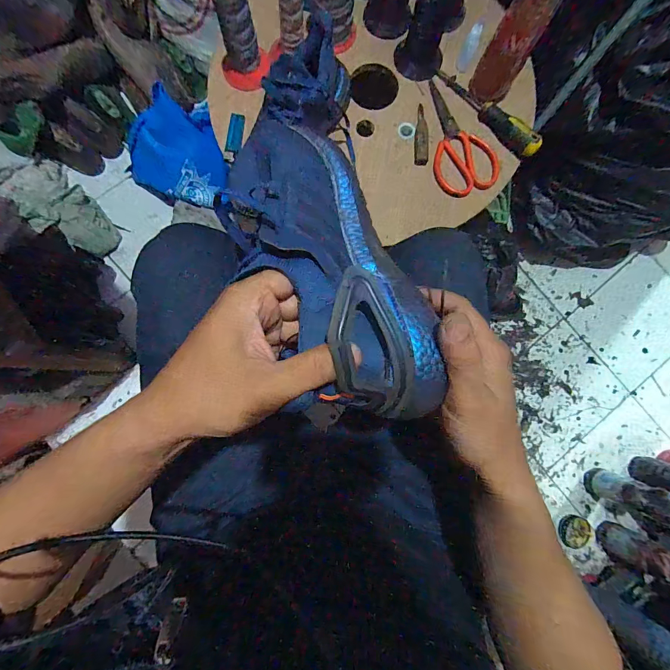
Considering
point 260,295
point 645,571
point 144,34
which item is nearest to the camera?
point 260,295

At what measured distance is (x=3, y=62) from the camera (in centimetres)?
71.7

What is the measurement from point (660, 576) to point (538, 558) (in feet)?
2.418

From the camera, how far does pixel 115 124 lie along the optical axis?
2.889ft

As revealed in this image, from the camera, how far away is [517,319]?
2.951ft

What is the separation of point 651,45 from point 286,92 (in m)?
0.579

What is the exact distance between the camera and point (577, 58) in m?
0.606

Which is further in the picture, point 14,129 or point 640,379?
point 640,379

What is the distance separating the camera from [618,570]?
0.785m

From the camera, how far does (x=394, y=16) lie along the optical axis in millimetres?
571

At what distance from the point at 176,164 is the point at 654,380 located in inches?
51.27

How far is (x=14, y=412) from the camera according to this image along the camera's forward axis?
61.2 centimetres

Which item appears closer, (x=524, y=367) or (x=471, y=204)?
(x=471, y=204)

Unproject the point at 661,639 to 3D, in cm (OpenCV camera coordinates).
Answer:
(63.1, 58.8, 67.2)

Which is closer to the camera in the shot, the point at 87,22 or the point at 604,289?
the point at 87,22

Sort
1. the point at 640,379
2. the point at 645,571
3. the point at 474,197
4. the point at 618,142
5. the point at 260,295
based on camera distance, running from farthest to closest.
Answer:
the point at 640,379
the point at 645,571
the point at 618,142
the point at 474,197
the point at 260,295

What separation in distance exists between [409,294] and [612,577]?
991 millimetres

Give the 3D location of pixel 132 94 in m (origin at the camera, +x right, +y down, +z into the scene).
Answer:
(-0.503, -0.598, 0.864)

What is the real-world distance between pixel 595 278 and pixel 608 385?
0.281 m

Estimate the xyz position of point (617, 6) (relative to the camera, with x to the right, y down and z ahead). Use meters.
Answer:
(0.444, -0.516, 0.545)

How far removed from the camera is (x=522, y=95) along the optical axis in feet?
1.952

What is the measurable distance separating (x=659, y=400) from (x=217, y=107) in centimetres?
119.1

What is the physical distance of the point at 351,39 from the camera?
0.599 metres
